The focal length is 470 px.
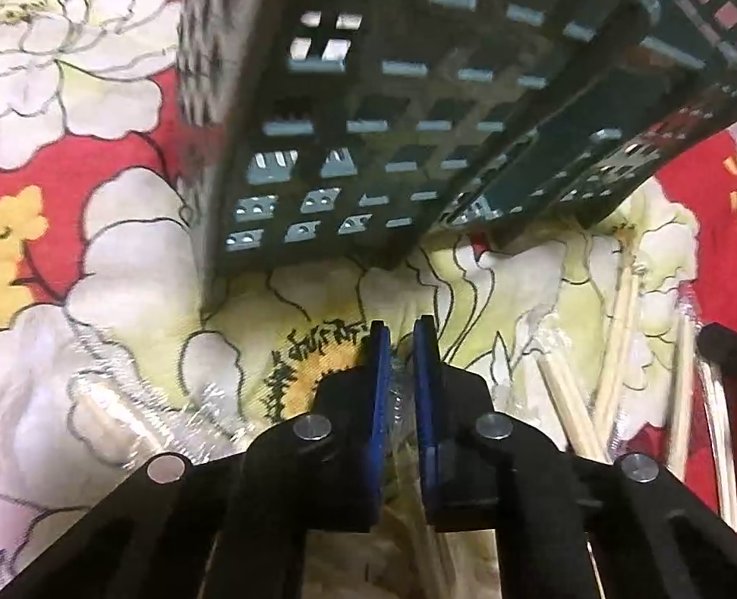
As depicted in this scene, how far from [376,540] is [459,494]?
4.9cm

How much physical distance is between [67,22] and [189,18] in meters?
0.08

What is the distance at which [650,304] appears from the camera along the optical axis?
0.610 feet

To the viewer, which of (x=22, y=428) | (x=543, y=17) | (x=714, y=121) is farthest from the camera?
(x=714, y=121)

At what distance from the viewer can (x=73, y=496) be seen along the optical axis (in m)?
0.09

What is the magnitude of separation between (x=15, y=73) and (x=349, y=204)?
0.12 meters

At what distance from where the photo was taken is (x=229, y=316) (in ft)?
0.38

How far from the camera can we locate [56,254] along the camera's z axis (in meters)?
0.10

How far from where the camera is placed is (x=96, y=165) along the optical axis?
112mm

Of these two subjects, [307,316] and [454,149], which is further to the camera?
[307,316]

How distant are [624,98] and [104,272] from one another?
13.6cm

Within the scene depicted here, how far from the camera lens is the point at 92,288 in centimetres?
10.2

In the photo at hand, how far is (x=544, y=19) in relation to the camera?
56 mm

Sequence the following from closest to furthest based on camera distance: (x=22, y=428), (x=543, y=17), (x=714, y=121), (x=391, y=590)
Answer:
(x=543, y=17) → (x=22, y=428) → (x=391, y=590) → (x=714, y=121)

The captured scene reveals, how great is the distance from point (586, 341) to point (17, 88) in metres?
0.21

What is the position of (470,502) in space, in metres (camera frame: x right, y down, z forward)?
(0.016, 0.033, 0.069)

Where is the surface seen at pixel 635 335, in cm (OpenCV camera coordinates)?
(11.2, 1.9, 17.5)

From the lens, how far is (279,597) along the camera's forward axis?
5.0 centimetres

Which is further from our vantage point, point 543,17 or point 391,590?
point 391,590

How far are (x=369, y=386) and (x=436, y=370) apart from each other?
1.5cm

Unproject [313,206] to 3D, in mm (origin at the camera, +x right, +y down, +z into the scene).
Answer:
(-12, -19, 97)

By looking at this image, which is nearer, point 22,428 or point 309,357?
point 22,428

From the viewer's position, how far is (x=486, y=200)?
5.67 inches
